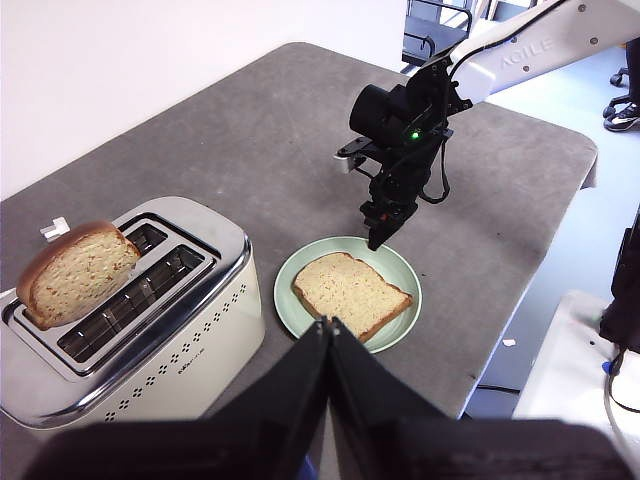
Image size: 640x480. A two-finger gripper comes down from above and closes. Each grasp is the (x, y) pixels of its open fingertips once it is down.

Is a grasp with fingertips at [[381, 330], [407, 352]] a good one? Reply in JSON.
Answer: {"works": true}

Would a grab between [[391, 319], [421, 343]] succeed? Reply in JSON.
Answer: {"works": true}

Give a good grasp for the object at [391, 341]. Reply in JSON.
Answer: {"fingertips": [[394, 324], [415, 339]]}

